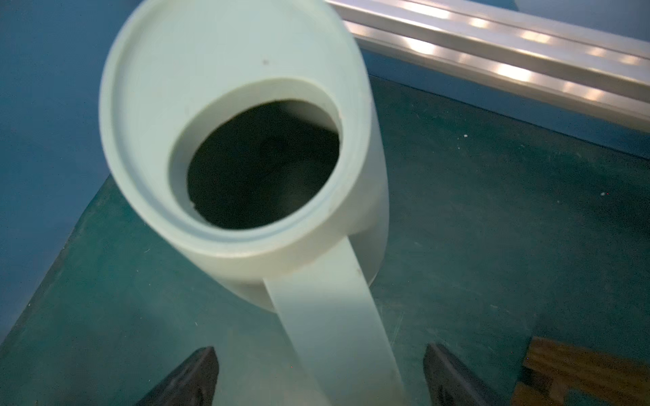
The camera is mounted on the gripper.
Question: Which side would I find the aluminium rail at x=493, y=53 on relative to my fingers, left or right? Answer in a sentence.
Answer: The side of the gripper that the aluminium rail at x=493, y=53 is on is the right.

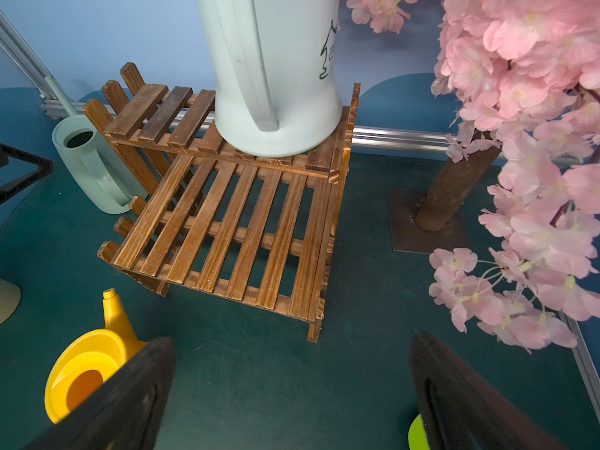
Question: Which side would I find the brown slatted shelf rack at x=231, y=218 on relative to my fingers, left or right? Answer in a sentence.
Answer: The side of the gripper that the brown slatted shelf rack at x=231, y=218 is on is the left.

